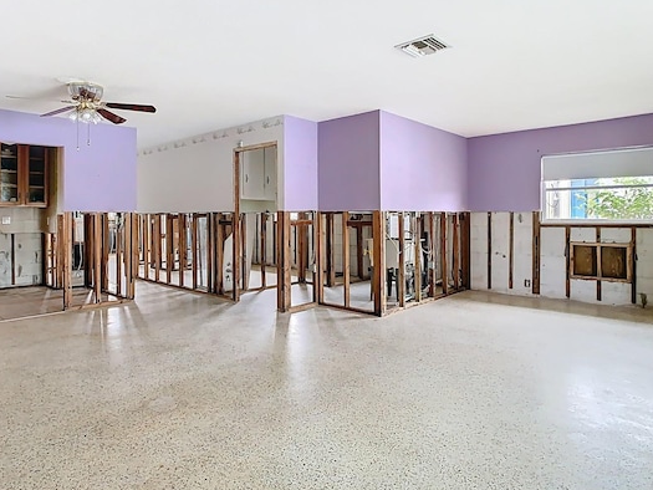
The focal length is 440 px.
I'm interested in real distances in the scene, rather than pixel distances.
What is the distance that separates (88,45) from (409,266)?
4.91 metres

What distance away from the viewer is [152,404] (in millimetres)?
2902

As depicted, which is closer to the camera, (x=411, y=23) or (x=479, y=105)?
(x=411, y=23)

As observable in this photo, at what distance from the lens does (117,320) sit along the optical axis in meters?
5.13

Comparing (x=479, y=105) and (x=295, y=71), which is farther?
(x=479, y=105)

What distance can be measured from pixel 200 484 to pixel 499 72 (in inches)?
156

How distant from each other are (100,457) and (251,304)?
3.94 metres

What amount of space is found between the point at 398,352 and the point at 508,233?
12.9ft

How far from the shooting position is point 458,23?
9.59 ft

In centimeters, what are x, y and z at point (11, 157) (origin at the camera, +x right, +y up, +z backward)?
(-503, 140, -664)

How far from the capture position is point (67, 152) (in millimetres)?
5447

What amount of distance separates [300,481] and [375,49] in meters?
2.94

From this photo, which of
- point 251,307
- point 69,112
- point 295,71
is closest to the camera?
point 295,71

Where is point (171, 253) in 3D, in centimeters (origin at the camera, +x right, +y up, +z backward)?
(-286, -14, -790)

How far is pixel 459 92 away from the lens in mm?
4645

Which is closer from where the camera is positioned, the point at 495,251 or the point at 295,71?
the point at 295,71

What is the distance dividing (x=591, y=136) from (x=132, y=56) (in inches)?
235

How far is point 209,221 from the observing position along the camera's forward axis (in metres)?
6.82

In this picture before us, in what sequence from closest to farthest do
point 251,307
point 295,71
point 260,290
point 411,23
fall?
point 411,23, point 295,71, point 251,307, point 260,290

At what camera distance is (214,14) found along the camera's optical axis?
2.67 meters

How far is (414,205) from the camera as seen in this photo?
607 centimetres

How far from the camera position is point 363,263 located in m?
8.79

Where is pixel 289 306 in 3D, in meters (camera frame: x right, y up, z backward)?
(-0.50, -0.81, -5.82)
